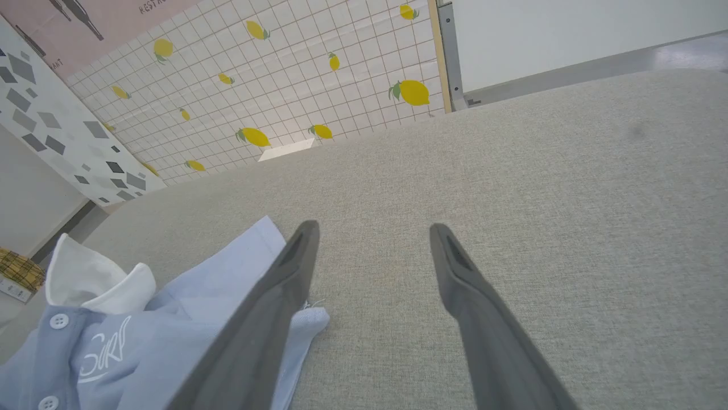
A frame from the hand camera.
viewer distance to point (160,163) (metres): 1.17
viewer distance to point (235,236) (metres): 0.33
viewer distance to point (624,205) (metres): 0.21
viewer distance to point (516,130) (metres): 0.31
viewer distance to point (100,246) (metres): 0.46
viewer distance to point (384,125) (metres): 0.93
